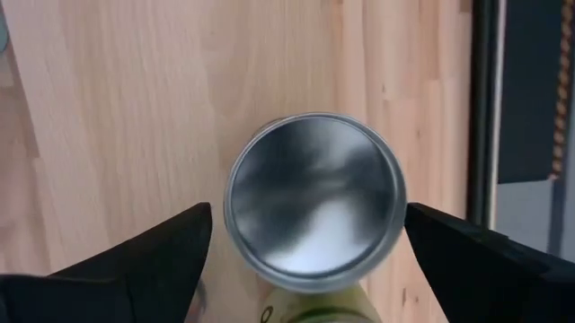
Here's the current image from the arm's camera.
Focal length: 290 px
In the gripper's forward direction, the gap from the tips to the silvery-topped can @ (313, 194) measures 1.2 centimetres.
